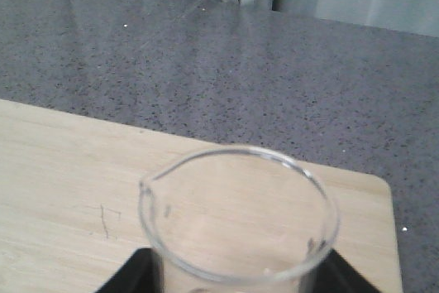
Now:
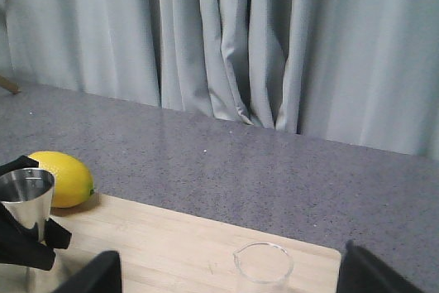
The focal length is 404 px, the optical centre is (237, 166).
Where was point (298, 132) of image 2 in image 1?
[275, 9]
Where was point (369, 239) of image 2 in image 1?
[422, 156]
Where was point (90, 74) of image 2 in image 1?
out of view
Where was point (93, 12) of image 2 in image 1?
out of view
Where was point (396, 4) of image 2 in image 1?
out of view
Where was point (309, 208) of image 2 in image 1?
[306, 107]
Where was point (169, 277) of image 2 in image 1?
out of view
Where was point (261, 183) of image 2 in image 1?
[220, 71]
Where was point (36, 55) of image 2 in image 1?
out of view
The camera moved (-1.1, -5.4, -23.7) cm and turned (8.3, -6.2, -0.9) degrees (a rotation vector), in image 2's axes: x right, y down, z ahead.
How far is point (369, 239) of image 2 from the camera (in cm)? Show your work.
Match in image 1: (422, 156)
Lens distortion: small
Without the rotation = (422, 156) rotated by (-8.3, 6.2, 0.9) degrees = (479, 219)
Parallax in x = 479 - 369 = 110 px
Pixels from centre = 479 - 237 = 242 px
Depth = (focal length × move right - pixels from centre × move ahead) / parallax = (404 × (-1.1) - 242 × (-23.7)) / 110 = (-444.4 - (-5735.4)) / 110 = 5291 / 110 = 48.1 cm
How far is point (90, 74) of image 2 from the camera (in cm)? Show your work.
Match in image 1: out of view, so can't triangulate
Depth by eye ≈ 87.0 cm
